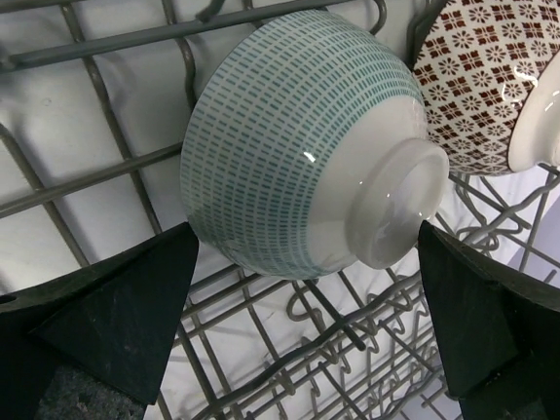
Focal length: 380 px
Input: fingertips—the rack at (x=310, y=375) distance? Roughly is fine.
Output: 0.17m
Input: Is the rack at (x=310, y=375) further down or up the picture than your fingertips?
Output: down
